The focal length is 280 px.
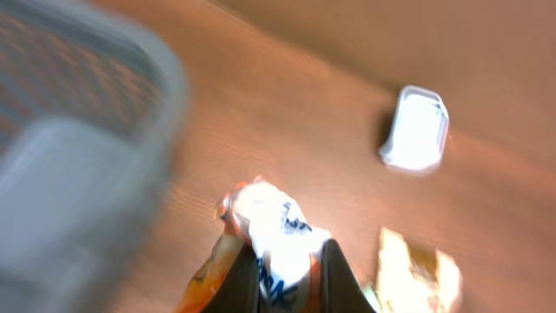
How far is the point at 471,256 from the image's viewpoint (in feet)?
1.771

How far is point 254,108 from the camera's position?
1.834ft

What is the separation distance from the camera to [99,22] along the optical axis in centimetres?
54.2

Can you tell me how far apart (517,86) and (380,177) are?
0.945 ft

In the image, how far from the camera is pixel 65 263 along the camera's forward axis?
0.389 metres

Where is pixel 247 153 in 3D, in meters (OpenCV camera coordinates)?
(-0.059, -0.008, 0.523)

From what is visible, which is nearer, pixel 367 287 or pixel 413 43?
pixel 367 287

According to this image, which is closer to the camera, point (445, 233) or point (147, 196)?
point (147, 196)

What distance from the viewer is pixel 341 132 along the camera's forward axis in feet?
1.899

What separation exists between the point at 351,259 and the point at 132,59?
1.799 feet

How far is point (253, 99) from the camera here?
22.28 inches

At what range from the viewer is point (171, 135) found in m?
0.502

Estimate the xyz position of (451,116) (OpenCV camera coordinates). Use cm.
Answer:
(38.3, -9.2, 62.4)

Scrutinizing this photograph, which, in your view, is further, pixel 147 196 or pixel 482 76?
pixel 482 76

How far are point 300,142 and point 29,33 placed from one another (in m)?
0.537

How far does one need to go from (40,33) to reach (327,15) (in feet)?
1.752

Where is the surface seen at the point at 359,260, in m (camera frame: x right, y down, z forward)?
(0.140, 0.180, 0.494)

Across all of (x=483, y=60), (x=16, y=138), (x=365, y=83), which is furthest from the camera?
(x=365, y=83)

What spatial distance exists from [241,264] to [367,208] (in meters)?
0.494

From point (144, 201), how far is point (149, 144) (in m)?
0.096

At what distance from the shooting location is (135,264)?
1.395ft

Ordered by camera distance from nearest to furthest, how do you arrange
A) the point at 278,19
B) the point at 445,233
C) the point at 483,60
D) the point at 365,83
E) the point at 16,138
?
the point at 16,138
the point at 483,60
the point at 445,233
the point at 278,19
the point at 365,83

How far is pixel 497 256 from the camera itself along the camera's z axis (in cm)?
55.0
